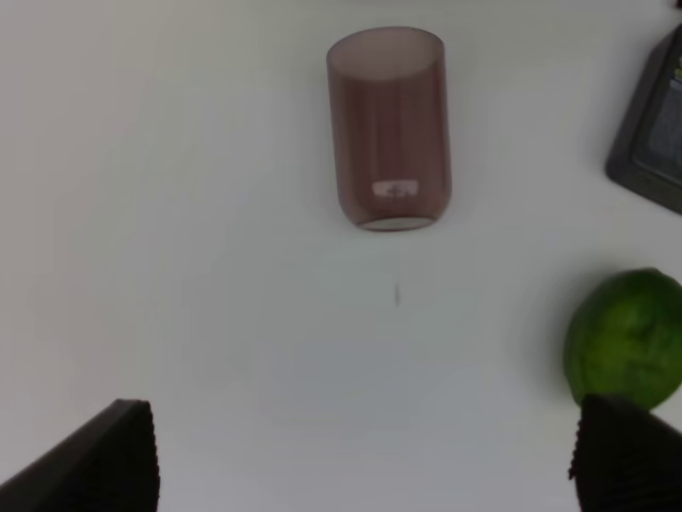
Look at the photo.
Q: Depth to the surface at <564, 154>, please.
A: The depth is 417 mm.
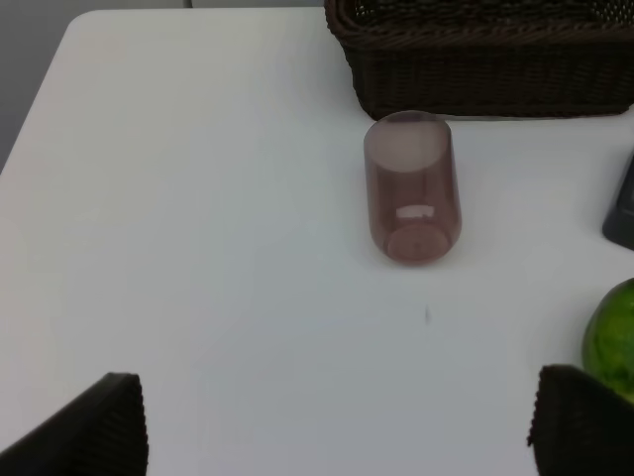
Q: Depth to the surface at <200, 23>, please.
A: The depth is 615 mm.
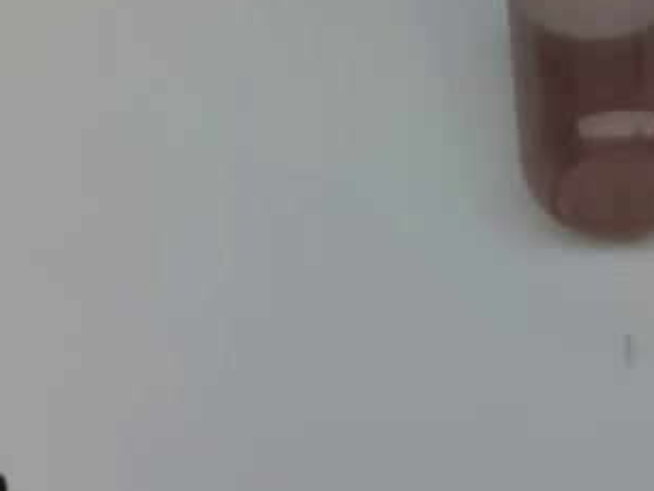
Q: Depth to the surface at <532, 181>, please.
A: The depth is 403 mm.
